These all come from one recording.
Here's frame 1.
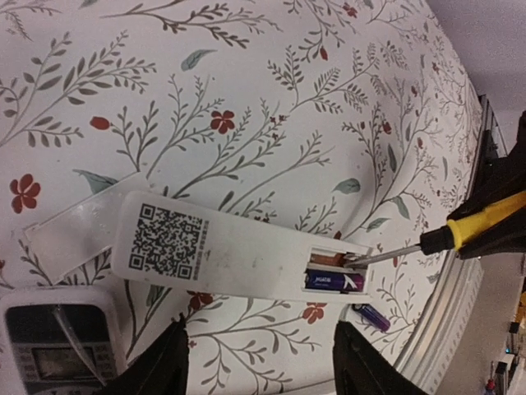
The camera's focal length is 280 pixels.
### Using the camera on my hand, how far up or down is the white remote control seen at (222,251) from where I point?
Up: 1.6 centimetres

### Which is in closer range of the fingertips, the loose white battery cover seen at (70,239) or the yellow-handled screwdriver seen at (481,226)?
The loose white battery cover

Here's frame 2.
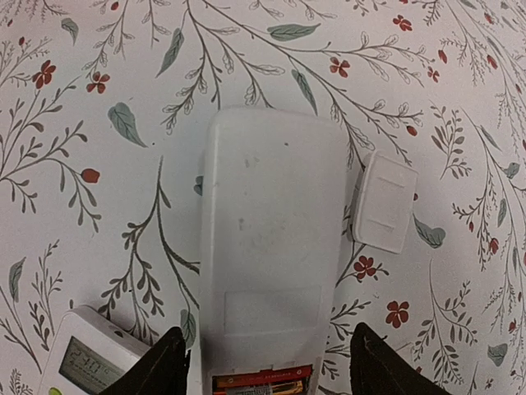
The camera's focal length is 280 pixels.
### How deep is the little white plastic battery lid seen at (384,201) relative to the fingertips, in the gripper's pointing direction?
Approximately 6.4 centimetres

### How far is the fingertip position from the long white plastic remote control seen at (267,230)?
Approximately 4.0 centimetres

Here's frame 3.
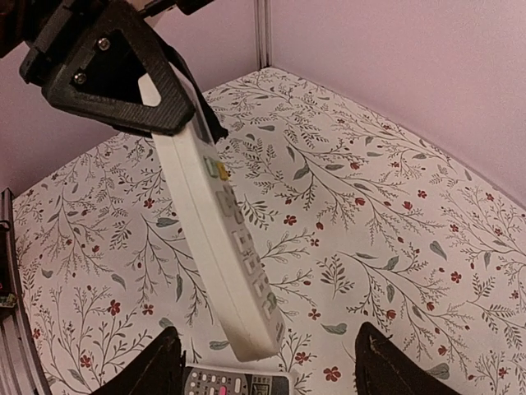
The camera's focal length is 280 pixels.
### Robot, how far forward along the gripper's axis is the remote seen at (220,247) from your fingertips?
Approximately 3.0 centimetres

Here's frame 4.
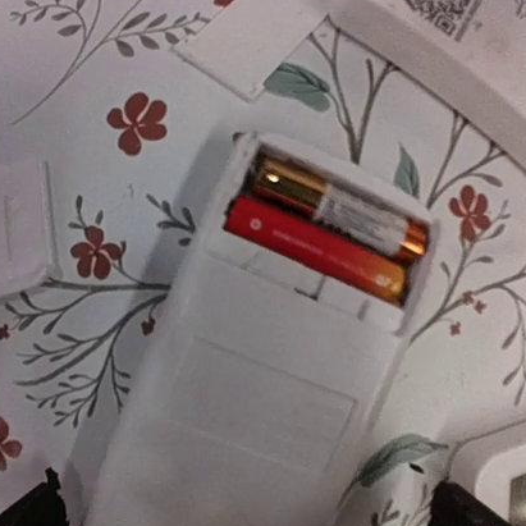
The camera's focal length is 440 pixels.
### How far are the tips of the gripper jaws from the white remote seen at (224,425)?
Approximately 2.5 centimetres

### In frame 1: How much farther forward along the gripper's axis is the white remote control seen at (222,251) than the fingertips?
Approximately 3.1 centimetres

